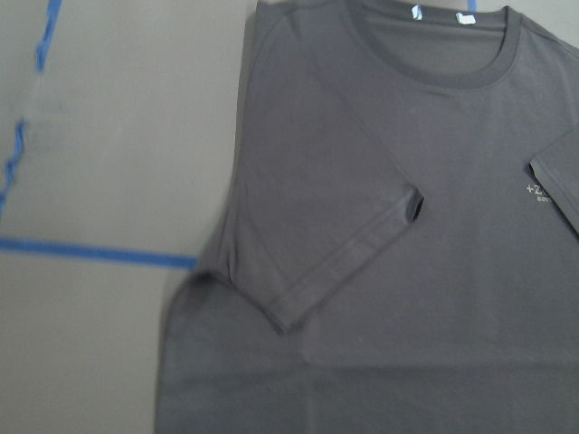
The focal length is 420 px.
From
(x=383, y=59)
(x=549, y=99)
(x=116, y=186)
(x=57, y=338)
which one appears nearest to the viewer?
(x=57, y=338)

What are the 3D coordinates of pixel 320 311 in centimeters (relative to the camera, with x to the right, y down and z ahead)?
(2.4, 7.3, 33.2)

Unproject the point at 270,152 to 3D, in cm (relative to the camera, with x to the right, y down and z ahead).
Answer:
(-1.7, -5.8, 36.2)

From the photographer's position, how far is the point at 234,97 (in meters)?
0.371

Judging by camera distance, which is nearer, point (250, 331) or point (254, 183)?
point (250, 331)

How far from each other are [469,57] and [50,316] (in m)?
0.450

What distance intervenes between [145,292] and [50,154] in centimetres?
13.2

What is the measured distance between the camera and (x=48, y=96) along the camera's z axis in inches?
13.33

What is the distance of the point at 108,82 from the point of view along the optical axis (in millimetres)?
352

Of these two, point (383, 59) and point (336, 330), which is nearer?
point (336, 330)

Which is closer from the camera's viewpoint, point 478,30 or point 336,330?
point 336,330

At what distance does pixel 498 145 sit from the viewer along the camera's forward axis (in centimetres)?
41.2

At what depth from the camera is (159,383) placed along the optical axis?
29.7cm

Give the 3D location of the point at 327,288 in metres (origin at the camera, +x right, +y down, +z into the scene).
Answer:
(0.030, 0.056, 0.338)

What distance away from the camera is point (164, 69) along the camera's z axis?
36.5 centimetres

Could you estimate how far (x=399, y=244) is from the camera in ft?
1.184

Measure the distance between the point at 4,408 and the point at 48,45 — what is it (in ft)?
0.922

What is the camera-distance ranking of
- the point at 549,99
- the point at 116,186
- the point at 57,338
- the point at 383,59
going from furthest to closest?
the point at 549,99 > the point at 383,59 > the point at 116,186 > the point at 57,338

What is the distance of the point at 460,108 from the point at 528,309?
0.199 meters

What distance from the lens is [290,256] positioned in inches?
13.36

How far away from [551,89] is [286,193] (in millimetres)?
318

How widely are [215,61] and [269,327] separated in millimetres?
236

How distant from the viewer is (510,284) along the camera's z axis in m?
0.371
